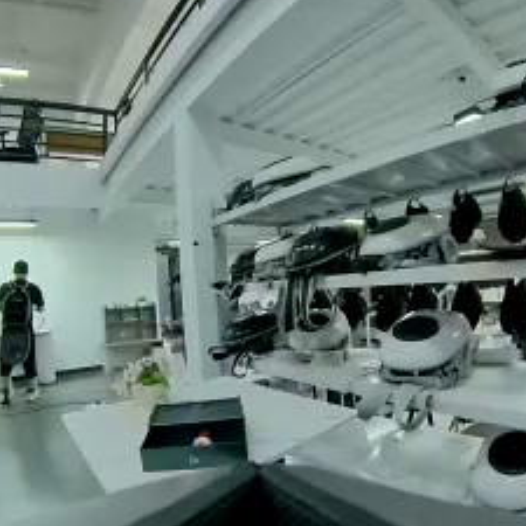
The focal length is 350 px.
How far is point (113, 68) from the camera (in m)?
4.956
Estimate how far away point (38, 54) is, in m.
5.643
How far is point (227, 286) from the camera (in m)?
1.979
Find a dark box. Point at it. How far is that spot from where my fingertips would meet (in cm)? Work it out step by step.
Where the fingertips would meet: pixel (276, 448), depth ≈ 11.0 cm
Dark box: pixel (174, 426), depth ≈ 84.8 cm
Forward = object depth - fingertip depth = 84.8 - 11.0 = 73.8 cm
Right of the fingertips ≈ -20.6 cm
Down from the fingertips ≈ 30.2 cm
Straight-line distance = sqrt(forward^2 + right^2 + down^2) = sqrt(73.8^2 + (-20.6)^2 + 30.2^2) = 82.4 cm
